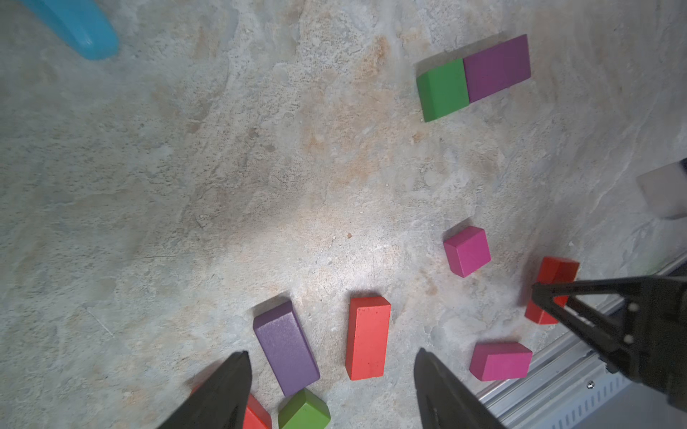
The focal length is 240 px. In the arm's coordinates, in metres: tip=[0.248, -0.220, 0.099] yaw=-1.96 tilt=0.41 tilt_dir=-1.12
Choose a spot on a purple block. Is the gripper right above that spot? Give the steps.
Purple block: at (277, 329)
Spot straight below the gripper: (301, 278)
Gap right in the image ≈ -0.019 m
Gap up in the image ≈ -0.028 m
Image right, in the arm's axes = (cos(yaw), sin(yaw)) = (cos(-1.96), sin(-1.96)) = (-0.379, -0.925)
Image up, in the arm's axes = (-sin(yaw), cos(yaw)) = (0.925, -0.379)
Move = gap right × image right + gap up × image up = -0.019 × (-0.379, -0.925) + (-0.028) × (0.925, -0.379) = (-0.019, 0.028) m
Target = tip + move = (0.248, -0.220) + (-0.019, 0.028) = (0.229, -0.192) m
Distance to move = √((-0.019)² + 0.028²) = 0.034 m
Lined up (within 0.02 m)? 0.034 ≥ 0.02, so no
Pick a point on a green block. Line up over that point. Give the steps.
Green block: at (442, 85)
Spot straight below the gripper: (301, 278)
Gap right in the image ≈ 0.095 m
Gap up in the image ≈ 0.126 m
Image right, in the arm's axes = (cos(yaw), sin(yaw)) = (cos(-1.96), sin(-1.96)) = (-0.379, -0.925)
Image up, in the arm's axes = (-sin(yaw), cos(yaw)) = (0.925, -0.379)
Move = gap right × image right + gap up × image up = 0.095 × (-0.379, -0.925) + 0.126 × (0.925, -0.379) = (0.081, -0.136) m
Target = tip + move = (0.248, -0.220) + (0.081, -0.136) = (0.329, -0.356) m
Distance to move = √(0.081² + (-0.136)²) = 0.158 m
Already lined up (within 0.02 m)? 0.158 ≥ 0.02, so no
